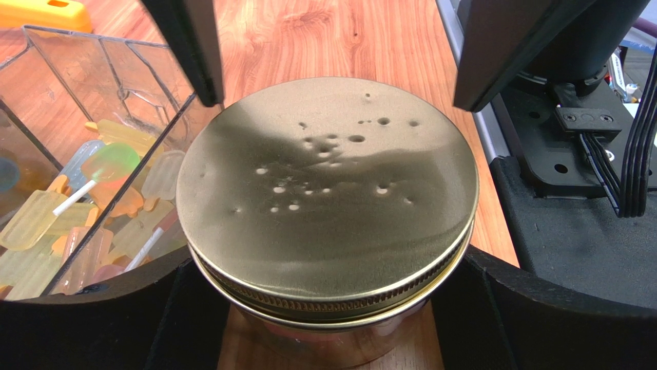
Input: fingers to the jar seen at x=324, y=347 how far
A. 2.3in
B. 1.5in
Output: A
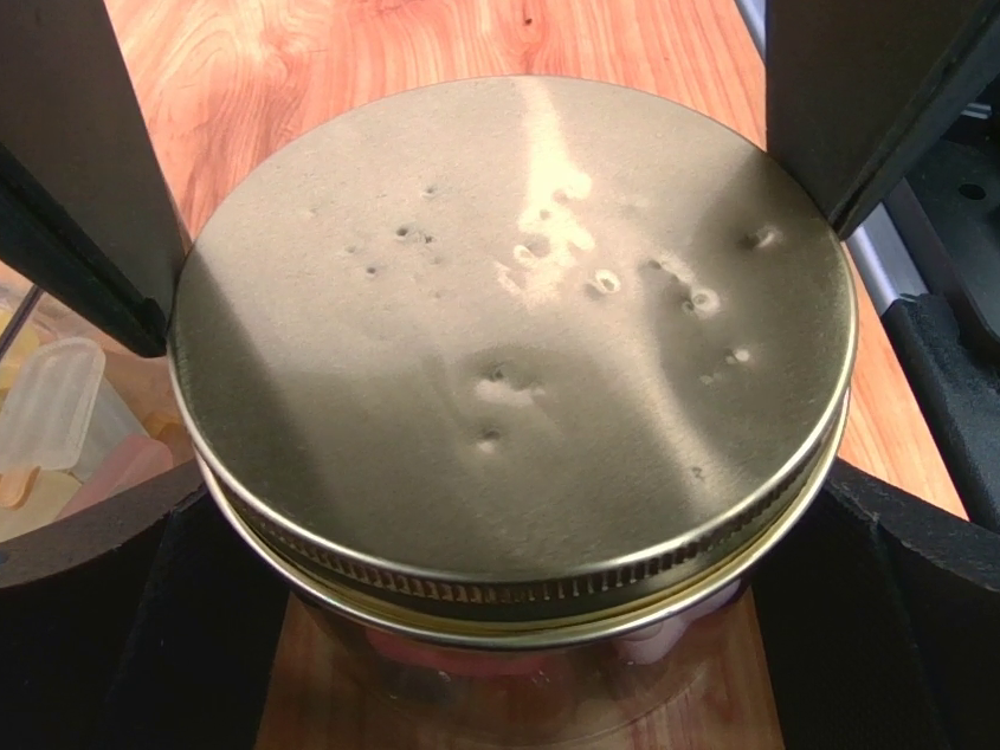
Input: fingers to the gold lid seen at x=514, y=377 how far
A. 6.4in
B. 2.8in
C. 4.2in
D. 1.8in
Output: B
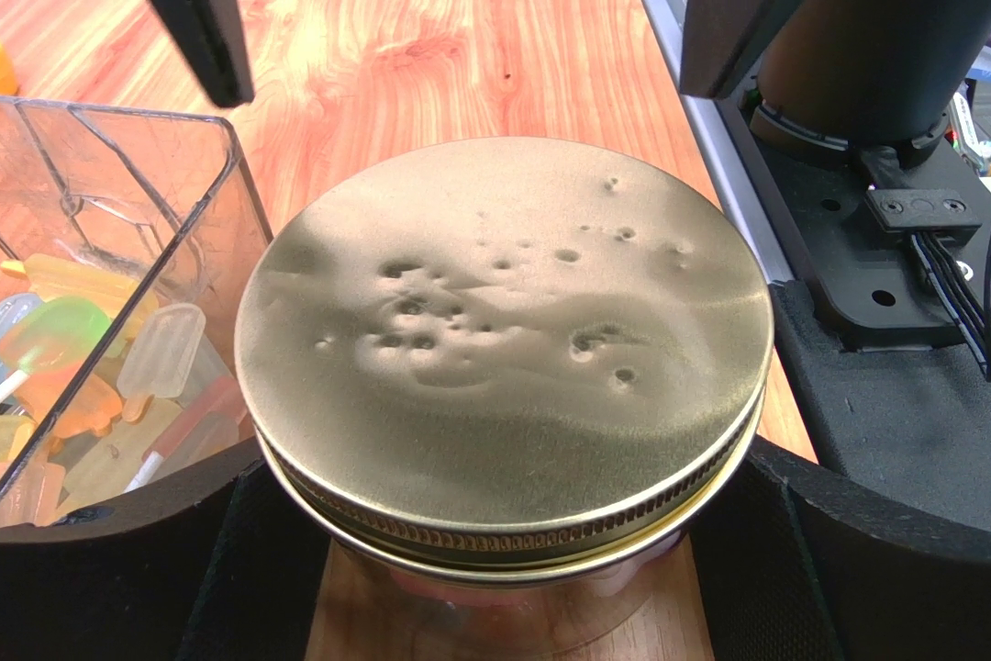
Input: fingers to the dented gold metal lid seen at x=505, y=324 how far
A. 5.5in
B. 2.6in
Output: B
